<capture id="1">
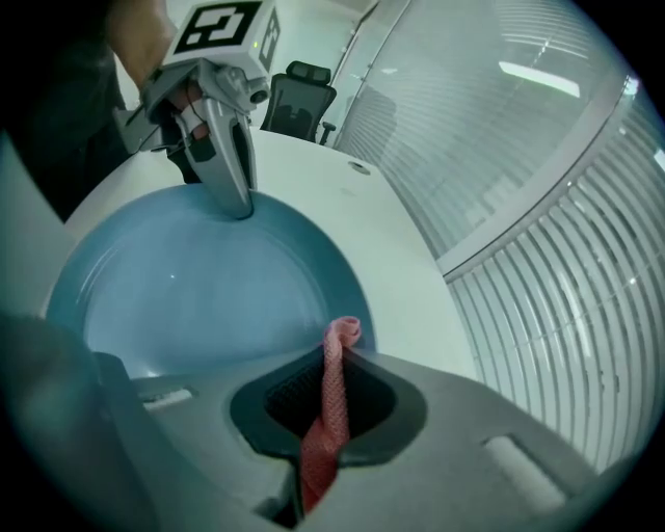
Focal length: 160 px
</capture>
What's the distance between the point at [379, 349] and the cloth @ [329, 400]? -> Measured in 3D, the distance from the point at [379, 349] to the cloth @ [329, 400] is 75 mm.
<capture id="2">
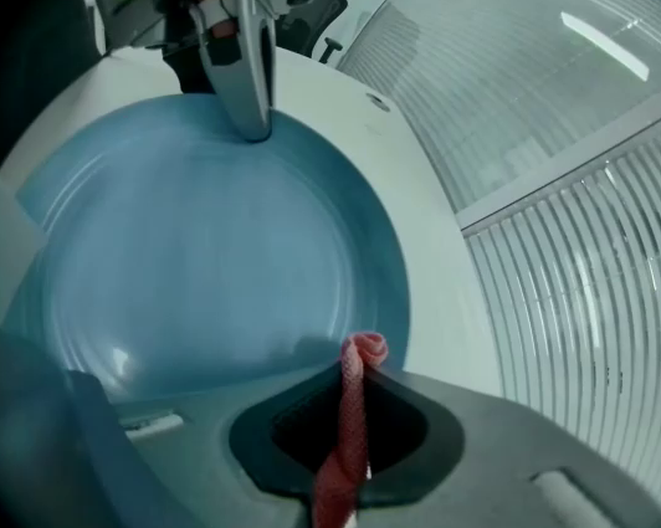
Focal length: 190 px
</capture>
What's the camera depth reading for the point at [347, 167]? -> The photo places the point at [347, 167] at a depth of 143 mm.
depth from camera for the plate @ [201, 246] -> The photo places the plate @ [201, 246] at a depth of 99 mm.
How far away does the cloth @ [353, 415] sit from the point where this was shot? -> The camera's distance to the cloth @ [353, 415] comes out to 78 mm.
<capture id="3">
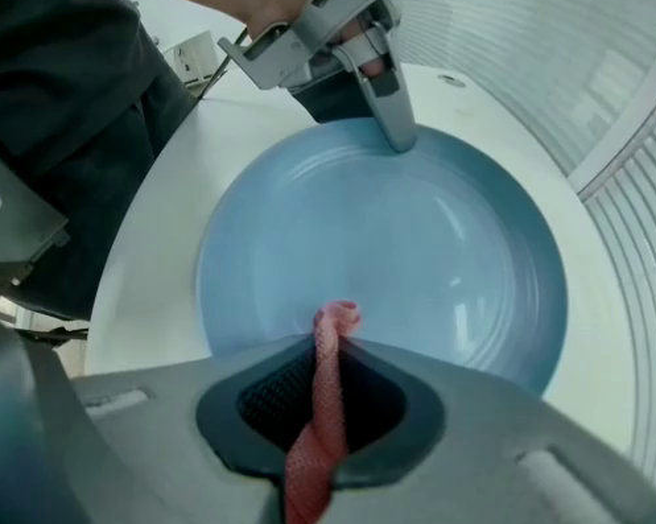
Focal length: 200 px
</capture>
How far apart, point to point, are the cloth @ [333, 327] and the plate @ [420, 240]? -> Going straight from the cloth @ [333, 327] to the plate @ [420, 240] covers 88 mm.
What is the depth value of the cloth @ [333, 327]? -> From where the picture was taken, the cloth @ [333, 327] is about 111 mm away.
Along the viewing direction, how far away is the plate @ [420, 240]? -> The camera is separated from the plate @ [420, 240] by 139 mm.
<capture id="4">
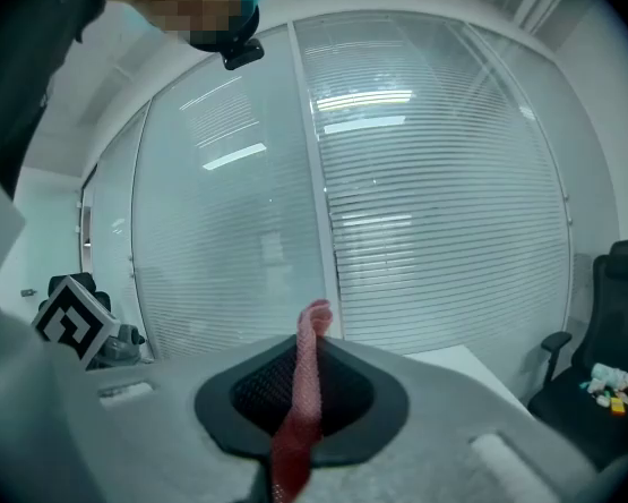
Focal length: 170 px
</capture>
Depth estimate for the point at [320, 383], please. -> As far as I can tell, the point at [320, 383] is 84 mm from the camera.
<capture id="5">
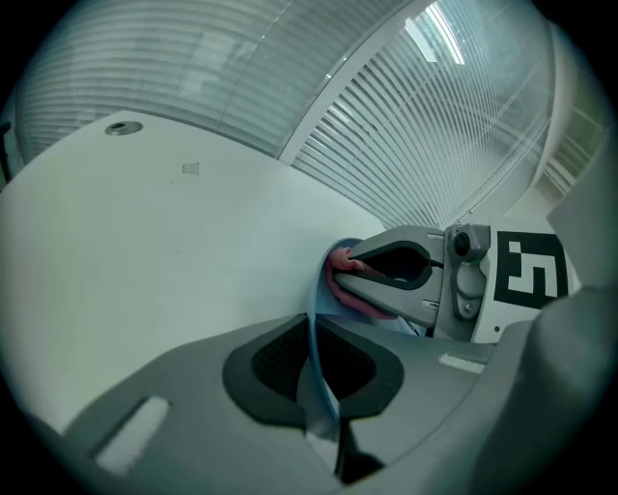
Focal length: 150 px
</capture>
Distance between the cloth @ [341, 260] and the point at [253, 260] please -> The estimated distance from the point at [253, 260] to the cloth @ [341, 260] is 82 mm.
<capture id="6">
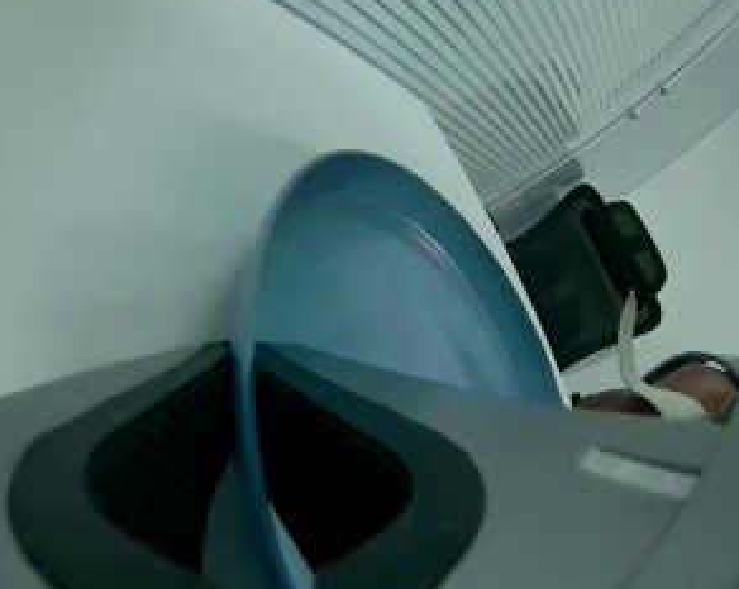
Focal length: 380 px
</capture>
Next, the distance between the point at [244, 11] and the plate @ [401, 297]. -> The vector from the point at [244, 11] to the plate @ [401, 297] has a length of 241 mm.
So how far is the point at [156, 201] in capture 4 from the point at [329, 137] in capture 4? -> From the point at [156, 201] in capture 4 to the point at [329, 137] in capture 4 it is 879 mm.
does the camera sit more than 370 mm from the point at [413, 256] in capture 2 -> nope
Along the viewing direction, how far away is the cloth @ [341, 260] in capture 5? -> Relative to the camera, the cloth @ [341, 260] in capture 5 sits at a depth of 136 mm.
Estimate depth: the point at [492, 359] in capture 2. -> The point at [492, 359] in capture 2 sits 202 mm from the camera.
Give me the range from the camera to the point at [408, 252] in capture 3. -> From where the picture was taken, the point at [408, 252] in capture 3 is about 136 mm away.
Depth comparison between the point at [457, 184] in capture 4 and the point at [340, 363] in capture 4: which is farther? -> In terms of distance to the camera, between the point at [457, 184] in capture 4 and the point at [340, 363] in capture 4 the larger belongs to the point at [457, 184] in capture 4.
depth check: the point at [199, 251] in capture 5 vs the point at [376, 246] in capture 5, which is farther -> Between the point at [199, 251] in capture 5 and the point at [376, 246] in capture 5, the one lying at greater depth is the point at [376, 246] in capture 5.
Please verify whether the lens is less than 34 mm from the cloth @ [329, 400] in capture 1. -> nope
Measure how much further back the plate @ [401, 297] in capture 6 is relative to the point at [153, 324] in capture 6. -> The depth of the plate @ [401, 297] in capture 6 exceeds that of the point at [153, 324] in capture 6 by 102 mm.
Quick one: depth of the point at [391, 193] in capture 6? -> In camera coordinates, the point at [391, 193] in capture 6 has a depth of 219 mm.
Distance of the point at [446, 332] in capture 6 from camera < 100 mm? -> nope
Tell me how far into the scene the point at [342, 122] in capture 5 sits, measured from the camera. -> Seen from the camera, the point at [342, 122] in capture 5 lies at a depth of 277 mm.
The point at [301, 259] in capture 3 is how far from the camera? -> The estimated depth of the point at [301, 259] in capture 3 from the camera is 134 mm.
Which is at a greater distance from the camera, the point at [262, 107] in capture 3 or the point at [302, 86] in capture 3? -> Of the point at [262, 107] in capture 3 and the point at [302, 86] in capture 3, the more remote from the camera is the point at [262, 107] in capture 3.
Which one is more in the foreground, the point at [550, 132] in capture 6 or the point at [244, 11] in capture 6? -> Depth-wise, of the point at [550, 132] in capture 6 and the point at [244, 11] in capture 6, the nearer is the point at [244, 11] in capture 6.
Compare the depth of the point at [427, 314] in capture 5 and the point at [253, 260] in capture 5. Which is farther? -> Comparing the point at [253, 260] in capture 5 and the point at [427, 314] in capture 5, the more distant object is the point at [253, 260] in capture 5.
